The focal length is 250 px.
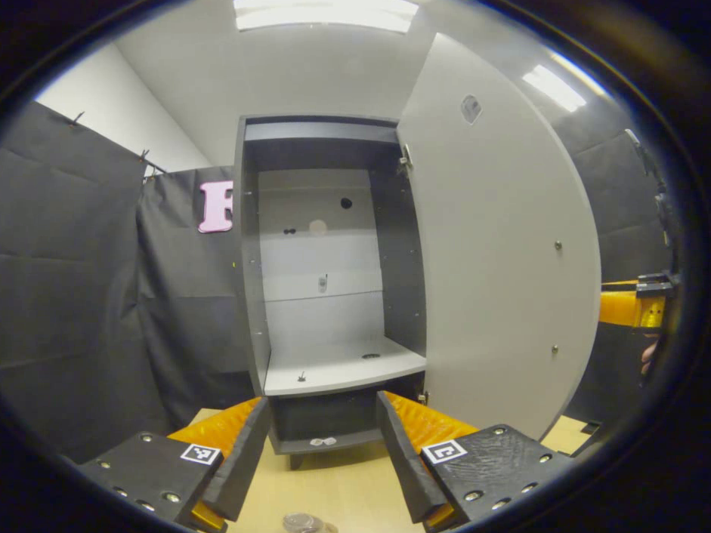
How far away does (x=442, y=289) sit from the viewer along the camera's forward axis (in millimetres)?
463

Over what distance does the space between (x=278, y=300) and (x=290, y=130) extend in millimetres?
541

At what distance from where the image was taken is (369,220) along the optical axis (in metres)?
0.79

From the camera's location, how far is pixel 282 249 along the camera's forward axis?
704mm

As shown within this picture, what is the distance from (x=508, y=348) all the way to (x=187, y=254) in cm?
127.1

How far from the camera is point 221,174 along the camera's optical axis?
117.4cm

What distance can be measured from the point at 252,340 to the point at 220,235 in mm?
923

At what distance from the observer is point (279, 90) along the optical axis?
69.00 inches

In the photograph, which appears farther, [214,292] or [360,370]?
[214,292]

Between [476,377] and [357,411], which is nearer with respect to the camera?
[476,377]

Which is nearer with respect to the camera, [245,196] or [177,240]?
[245,196]

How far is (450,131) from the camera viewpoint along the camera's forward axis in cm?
36.1

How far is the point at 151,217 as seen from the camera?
0.92m

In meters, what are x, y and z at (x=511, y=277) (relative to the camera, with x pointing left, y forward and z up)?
(-0.226, 0.294, -0.016)

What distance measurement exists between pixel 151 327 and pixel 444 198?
1.24 metres

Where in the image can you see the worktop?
[346,487]

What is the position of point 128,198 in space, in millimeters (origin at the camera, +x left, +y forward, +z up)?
(1171, 800, 431)

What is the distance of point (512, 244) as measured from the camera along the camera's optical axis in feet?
0.95
